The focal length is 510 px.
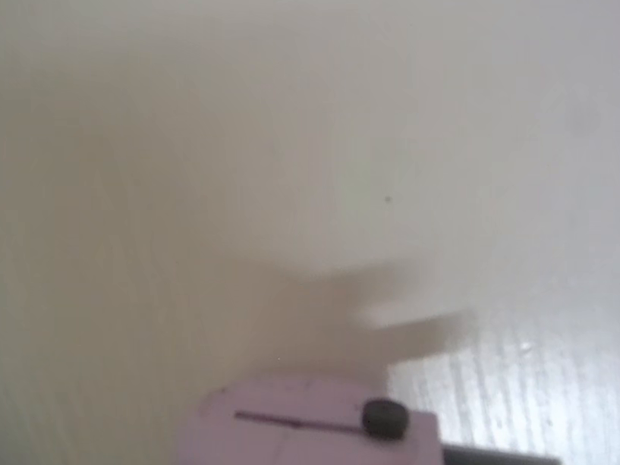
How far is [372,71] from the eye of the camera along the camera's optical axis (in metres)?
0.07

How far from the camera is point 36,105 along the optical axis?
7.5 centimetres

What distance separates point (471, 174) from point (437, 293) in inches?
0.71

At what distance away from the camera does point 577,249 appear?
0.08 m

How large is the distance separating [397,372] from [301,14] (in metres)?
0.05

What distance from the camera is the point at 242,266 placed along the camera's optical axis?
81 mm

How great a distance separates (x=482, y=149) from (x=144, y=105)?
0.05 m

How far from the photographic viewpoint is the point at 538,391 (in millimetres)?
85

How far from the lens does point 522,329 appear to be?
0.08 metres

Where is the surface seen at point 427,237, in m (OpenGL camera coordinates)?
(0.018, -0.001, -0.080)

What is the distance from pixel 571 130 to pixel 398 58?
0.089 ft

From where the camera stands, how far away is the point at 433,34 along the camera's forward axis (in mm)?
74

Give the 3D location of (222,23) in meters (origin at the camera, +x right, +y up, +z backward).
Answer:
(-0.012, 0.027, -0.074)

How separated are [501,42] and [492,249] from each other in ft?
0.09

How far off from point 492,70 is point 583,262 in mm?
32

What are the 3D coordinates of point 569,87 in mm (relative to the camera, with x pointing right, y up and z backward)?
(37, 19, -75)

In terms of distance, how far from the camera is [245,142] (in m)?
0.08

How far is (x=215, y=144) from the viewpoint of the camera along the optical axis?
7.7 cm
